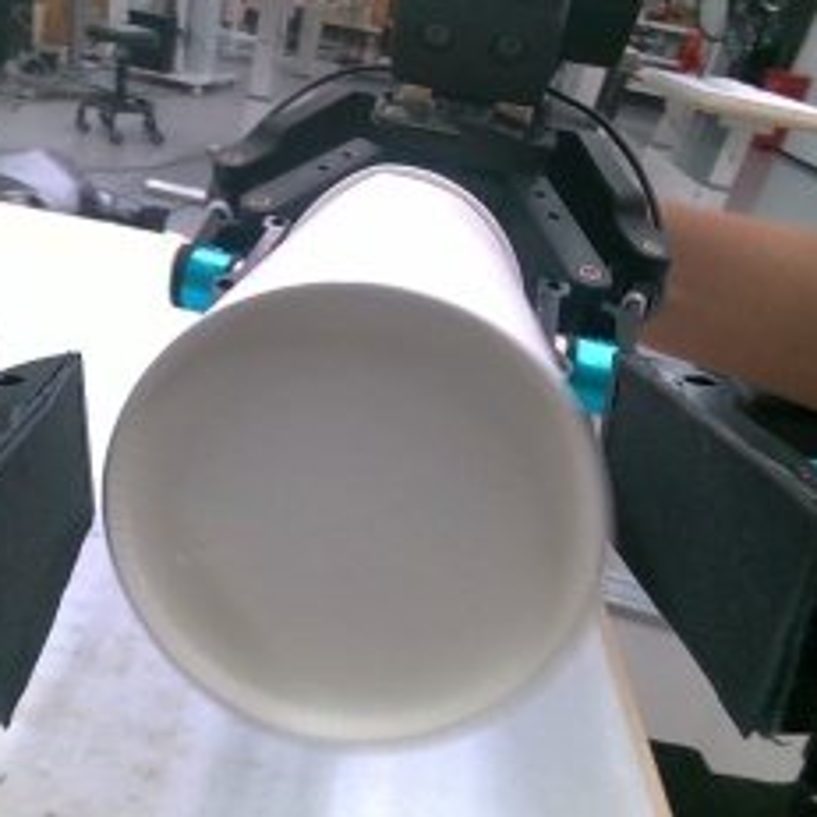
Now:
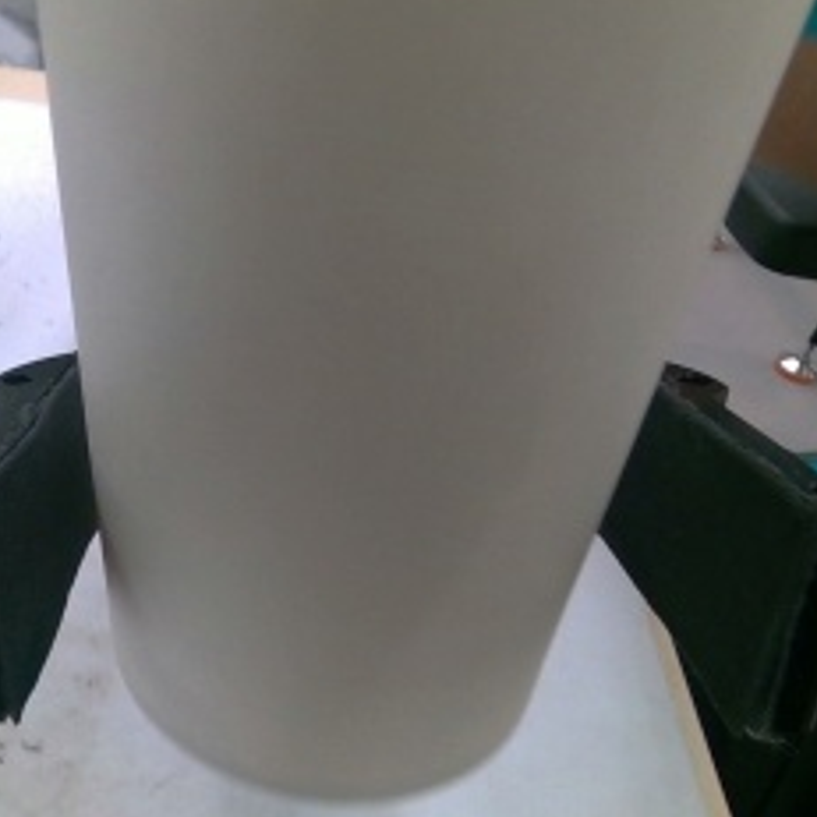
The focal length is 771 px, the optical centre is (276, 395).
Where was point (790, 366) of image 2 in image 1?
hidden
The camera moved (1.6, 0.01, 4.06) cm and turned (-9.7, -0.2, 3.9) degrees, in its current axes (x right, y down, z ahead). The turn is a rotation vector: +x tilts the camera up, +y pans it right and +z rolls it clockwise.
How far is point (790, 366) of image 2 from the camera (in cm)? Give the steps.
In image 1: hidden, so can't triangulate
Depth ≈ 141.1 cm
